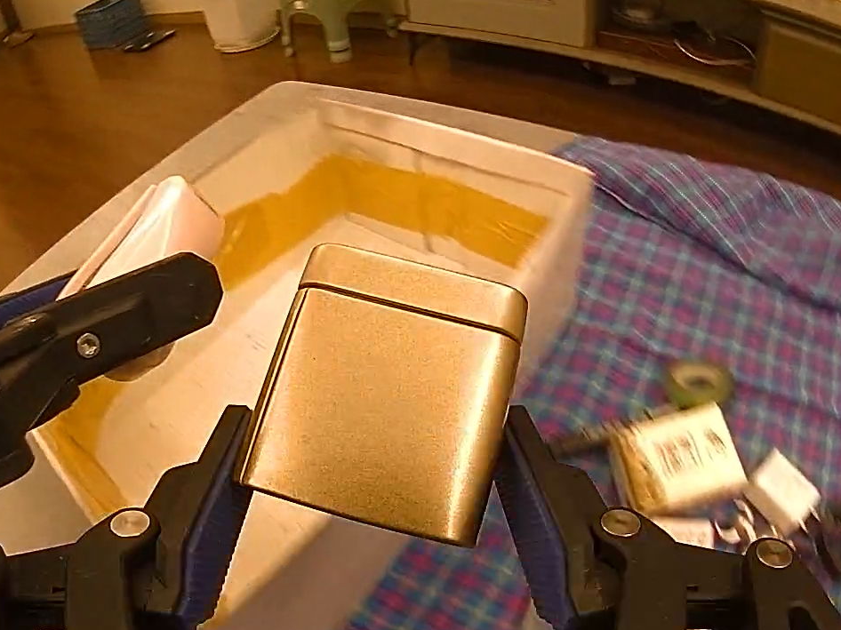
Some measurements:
**Question:** Which way should the camera turn, left or right, for the barcode to still be visible after whatever is at the centre of the current view has left the frame?
[a] right
[b] left
**Answer:** [a] right

**Question:** Which image direction, right or left, takes a centred tool away from the barcode?
[a] right
[b] left
**Answer:** [b] left

**Question:** Suppose a toy car drives from the white adapter straight to the photo's right side. Does it have to cross the middle of the photo?
[a] yes
[b] no
**Answer:** [b] no

**Question:** Splitting the image down the middle, would the right piece hold more or less of the white adapter than the left piece?
[a] more
[b] less
**Answer:** [a] more

